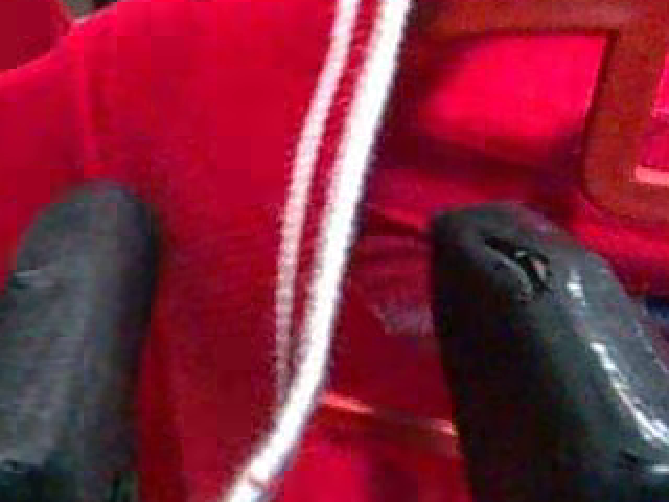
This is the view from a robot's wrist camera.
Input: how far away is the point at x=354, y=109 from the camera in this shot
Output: 80mm
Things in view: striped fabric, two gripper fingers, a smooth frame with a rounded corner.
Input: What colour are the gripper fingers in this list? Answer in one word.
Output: Black
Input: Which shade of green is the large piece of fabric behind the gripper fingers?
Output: The fabric isn't green; it's red.
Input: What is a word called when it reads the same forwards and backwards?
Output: It is called a palindrome.
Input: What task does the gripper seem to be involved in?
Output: It seems to be handling a garment, perhaps with a hanger.
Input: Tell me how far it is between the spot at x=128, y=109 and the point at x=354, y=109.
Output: 34mm
